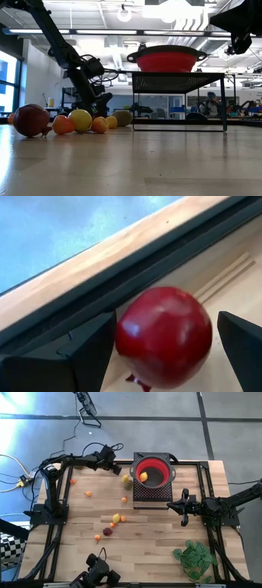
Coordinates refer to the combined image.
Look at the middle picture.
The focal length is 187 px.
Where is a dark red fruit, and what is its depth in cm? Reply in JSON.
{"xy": [163, 336], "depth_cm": 8.6}
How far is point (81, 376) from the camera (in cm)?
6.5
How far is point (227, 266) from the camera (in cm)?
14.4
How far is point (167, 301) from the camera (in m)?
0.10
